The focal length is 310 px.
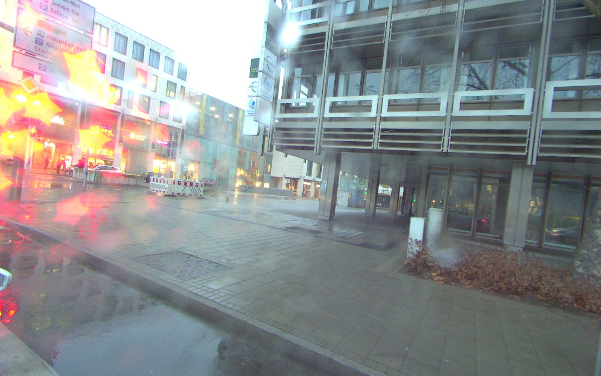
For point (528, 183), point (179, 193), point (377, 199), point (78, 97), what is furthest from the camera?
point (78, 97)

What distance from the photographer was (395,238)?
11.2m

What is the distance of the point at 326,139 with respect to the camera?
43.0 ft

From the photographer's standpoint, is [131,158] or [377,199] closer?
[377,199]

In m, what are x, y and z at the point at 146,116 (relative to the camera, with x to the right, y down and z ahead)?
(-24.18, -11.94, 48.02)

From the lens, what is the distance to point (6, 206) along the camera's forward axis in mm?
9311

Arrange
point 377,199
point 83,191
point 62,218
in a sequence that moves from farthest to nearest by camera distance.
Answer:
point 377,199 > point 83,191 > point 62,218

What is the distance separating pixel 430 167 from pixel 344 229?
5801 mm

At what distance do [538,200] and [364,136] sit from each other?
74.3ft

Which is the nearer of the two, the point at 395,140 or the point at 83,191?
the point at 395,140

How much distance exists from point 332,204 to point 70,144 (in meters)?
50.9

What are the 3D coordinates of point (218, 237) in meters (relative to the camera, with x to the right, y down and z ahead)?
(-2.06, 0.96, 7.57)

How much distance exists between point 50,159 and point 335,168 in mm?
52130

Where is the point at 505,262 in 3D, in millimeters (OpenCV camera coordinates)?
(4061, 1263, 6176)

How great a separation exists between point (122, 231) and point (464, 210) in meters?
13.7

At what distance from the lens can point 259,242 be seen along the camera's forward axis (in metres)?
7.57

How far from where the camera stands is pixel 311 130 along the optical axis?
14.6 m

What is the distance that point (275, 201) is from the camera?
1250 inches

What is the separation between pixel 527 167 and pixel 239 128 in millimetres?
63240

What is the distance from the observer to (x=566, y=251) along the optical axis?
12.5 meters

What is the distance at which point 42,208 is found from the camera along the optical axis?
962 cm

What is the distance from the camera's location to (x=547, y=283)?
5.52m

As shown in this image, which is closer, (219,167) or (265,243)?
(265,243)
